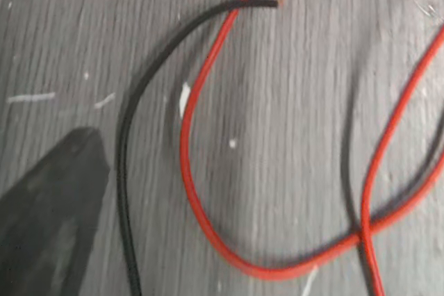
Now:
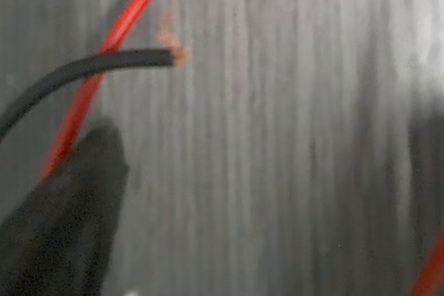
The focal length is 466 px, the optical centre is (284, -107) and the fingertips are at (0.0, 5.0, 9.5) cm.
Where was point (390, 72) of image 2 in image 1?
[377, 36]
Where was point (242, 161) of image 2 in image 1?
[297, 75]
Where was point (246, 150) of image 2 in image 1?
[299, 69]
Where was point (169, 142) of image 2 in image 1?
[260, 60]
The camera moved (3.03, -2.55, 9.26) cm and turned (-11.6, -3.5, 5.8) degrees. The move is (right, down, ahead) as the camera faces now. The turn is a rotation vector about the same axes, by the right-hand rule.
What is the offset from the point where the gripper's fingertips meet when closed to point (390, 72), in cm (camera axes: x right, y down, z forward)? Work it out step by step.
Same point in image 1: (377, 36)
Lens distortion: small
Without the rotation = (377, 36) rotated by (11.6, 3.5, -5.8) degrees = (412, -72)
Shift in y = -72 − 72 = -144 px
Pixels from centre = -72 − (-107) = 35 px
Depth = (focal length × move down − pixels from centre × move ahead) ÷ shift = (466 × (-2.55) − 35 × 9.26) ÷ (-144) = (-1188.3 − 324.1) ÷ (-144) = -1512.4 ÷ (-144) = 10.5 cm
Right of the camera ≈ 2.4 cm
Down from the camera ≈ 3.8 cm
From the fingertips = (right, down, depth) − fingertips = (2.4, 3.8, 10.5) − (0.0, 5.0, 9.5) = (2.4, -1.2, 1.0) cm
Would closing now pinch that exact spot? maybe
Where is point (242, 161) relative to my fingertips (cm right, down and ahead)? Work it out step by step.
Same point in image 1: (297, 75)
Lens distortion: small
Without the rotation = (297, 75) rotated by (11.6, 3.5, -5.8) degrees = (337, -30)
Shift in y = -30 − 161 = -191 px
Pixels from centre = -30 − (-107) = 77 px
Depth = (focal length × move down − pixels from centre × move ahead) ÷ shift = (466 × (-2.55) − 77 × 9.26) ÷ (-191) = (-1188.3 − 713.02) ÷ (-191) = -1901.32 ÷ (-191) = 10.0 cm
Right of the camera ≈ -0.9 cm
Down from the camera ≈ 5.4 cm
From the fingertips = (right, down, depth) − fingertips = (-0.9, 5.4, 10.0) − (0.0, 5.0, 9.5) = (-0.9, 0.4, 0.5) cm
Would closing now pinch that exact spot? yes
